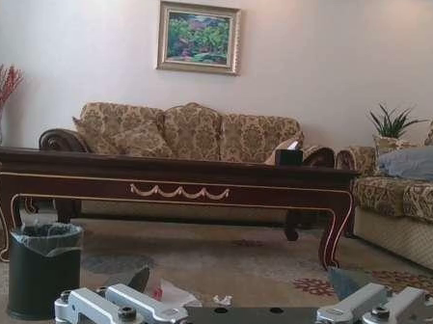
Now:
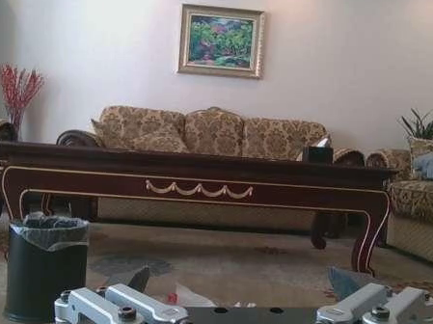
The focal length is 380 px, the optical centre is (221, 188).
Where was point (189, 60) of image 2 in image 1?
[167, 56]
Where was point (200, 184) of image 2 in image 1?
[180, 187]
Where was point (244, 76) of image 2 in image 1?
[221, 72]
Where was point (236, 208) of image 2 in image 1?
[214, 207]
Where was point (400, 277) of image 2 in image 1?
[361, 266]
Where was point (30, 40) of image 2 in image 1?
[7, 36]
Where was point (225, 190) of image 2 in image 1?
[203, 192]
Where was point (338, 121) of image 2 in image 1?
[311, 115]
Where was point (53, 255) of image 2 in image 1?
[52, 260]
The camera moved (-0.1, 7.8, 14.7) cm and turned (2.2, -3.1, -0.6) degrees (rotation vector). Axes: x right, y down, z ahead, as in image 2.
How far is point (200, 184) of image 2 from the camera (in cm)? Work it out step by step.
Match in image 1: (180, 187)
Lens distortion: small
Without the rotation = (180, 187) rotated by (-2.2, 3.1, 0.6) degrees = (201, 201)
Parallax in y = 201 - 184 = 17 px
Pixels from centre = 201 - 188 = 13 px
Depth = (focal length · move down - pixels from centre · move ahead) / parallax = (380 · 7.8 - 13 · 14.7) / 17 = (2964 - 191.1) / 17 = 2772.9 / 17 = 163.1 cm
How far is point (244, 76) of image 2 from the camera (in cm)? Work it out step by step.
Match in image 1: (221, 72)
Lens distortion: small
Without the rotation = (221, 72) rotated by (-2.2, 3.1, 0.6) degrees = (243, 88)
Parallax in y = 88 - 76 = 12 px
Pixels from centre = 88 - 188 = -100 px
Depth = (focal length · move down - pixels from centre · move ahead) / parallax = (380 · 7.8 - (-100) · 14.7) / 12 = (2964 - (-1470)) / 12 = 4434 / 12 = 369.5 cm
